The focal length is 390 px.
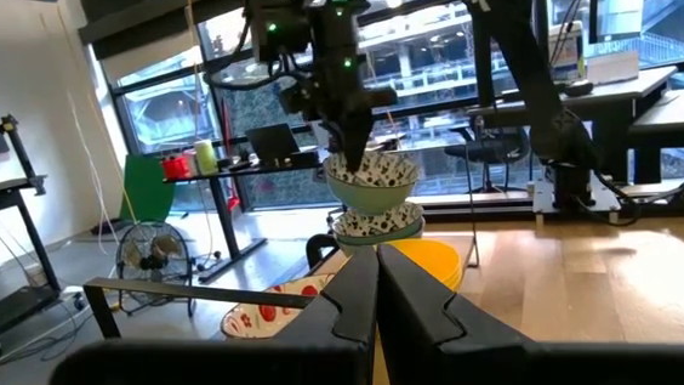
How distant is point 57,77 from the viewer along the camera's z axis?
3695mm

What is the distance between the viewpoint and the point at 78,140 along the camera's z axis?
384.8 centimetres

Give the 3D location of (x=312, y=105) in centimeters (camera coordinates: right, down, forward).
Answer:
(-3.6, -10.5, 47.5)

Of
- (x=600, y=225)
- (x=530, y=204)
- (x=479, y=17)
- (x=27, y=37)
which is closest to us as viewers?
(x=479, y=17)

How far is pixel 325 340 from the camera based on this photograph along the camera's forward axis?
0.057 meters

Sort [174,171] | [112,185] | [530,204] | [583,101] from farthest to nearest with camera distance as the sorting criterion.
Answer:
[112,185]
[174,171]
[583,101]
[530,204]

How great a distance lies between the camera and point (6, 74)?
11.127 feet

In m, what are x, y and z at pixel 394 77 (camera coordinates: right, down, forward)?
(0.440, -0.962, 3.283)

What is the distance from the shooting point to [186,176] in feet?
8.607

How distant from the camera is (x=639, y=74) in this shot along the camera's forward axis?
129.0cm

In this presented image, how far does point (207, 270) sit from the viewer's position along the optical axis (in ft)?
9.836

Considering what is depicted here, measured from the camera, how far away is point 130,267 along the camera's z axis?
8.816 ft

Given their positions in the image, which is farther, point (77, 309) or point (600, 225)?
point (77, 309)

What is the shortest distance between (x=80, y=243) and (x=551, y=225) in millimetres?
4483

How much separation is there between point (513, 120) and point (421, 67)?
2175mm

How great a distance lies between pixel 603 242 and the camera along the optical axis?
0.572 meters

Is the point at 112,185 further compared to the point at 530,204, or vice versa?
the point at 112,185

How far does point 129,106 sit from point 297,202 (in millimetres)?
2096

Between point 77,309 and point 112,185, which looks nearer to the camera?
point 77,309

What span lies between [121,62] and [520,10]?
168.80 inches

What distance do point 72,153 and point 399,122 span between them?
318.7 centimetres

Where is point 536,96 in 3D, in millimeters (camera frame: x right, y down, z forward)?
(296, -146, 595)

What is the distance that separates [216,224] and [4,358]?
1.700 meters
